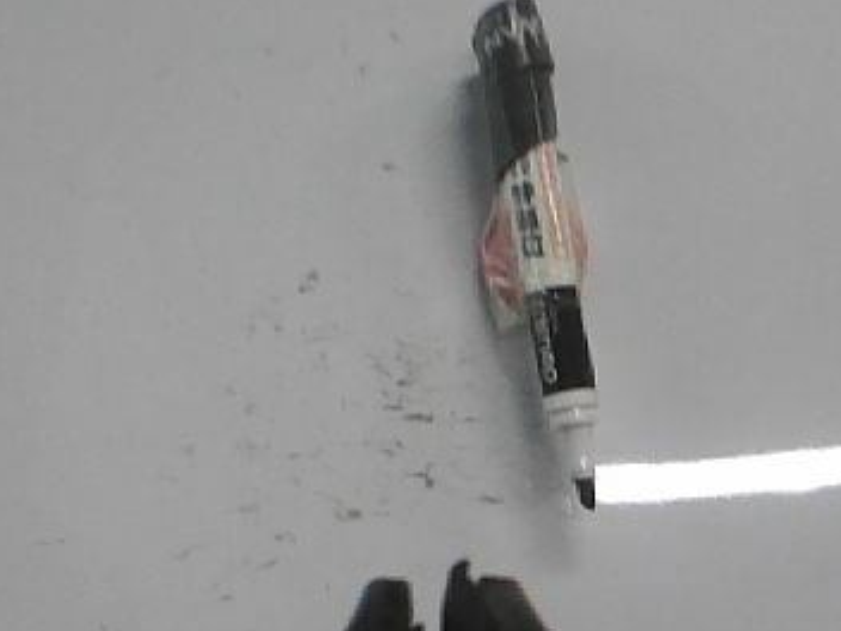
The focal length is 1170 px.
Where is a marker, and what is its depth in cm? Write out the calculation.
Pixel: (533, 235)
Endpoints: (483, 257), (583, 249)
Span in pixels = √((583 - 483)² + (257 - 249)²) = 100 px
Actual span ≈ 2.8 cm
Depth = focal length × actual span / span in pixels = 1170 × 2.8 / 100 = 32.8 cm
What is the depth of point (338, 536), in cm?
33.0
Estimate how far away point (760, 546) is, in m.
0.326
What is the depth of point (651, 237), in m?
0.338
